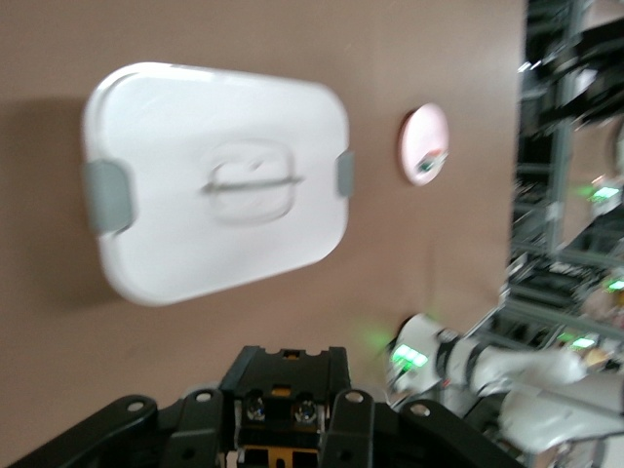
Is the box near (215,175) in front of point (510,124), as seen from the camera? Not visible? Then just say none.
yes
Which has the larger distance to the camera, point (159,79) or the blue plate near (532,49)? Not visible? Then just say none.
none
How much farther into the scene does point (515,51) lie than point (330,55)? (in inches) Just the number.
20.6
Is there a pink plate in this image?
yes
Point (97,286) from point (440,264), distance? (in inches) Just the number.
35.4
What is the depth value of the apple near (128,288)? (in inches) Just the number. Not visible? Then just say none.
none
